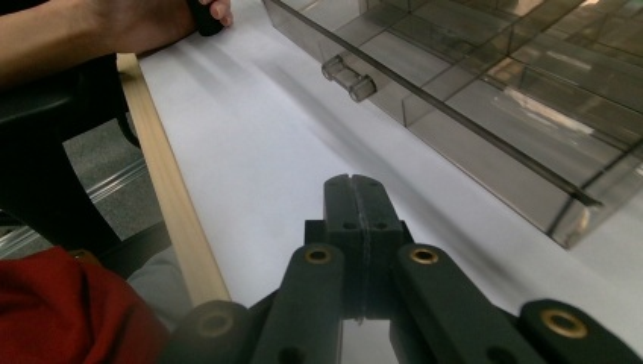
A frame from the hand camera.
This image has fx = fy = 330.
**When you look at this picture and think about how far things are from the camera, which would you say is nearer, the surface at (164,84) or the drawer handle at pixel (348,78)?**
The drawer handle at pixel (348,78)

**Say the depth of the surface at (364,202).**
Around 90 millimeters

**So how far away from us is the surface at (82,267) in this picture?**
Around 282 millimeters

**distance from camera to the surface at (41,111)?**
Around 297 millimeters

**Where along the depth axis is the surface at (34,117), counting from the camera?**
Around 296 millimeters

**Which is closer to where the photo was taken from, the surface at (416,76) or the surface at (18,187)?**
The surface at (416,76)

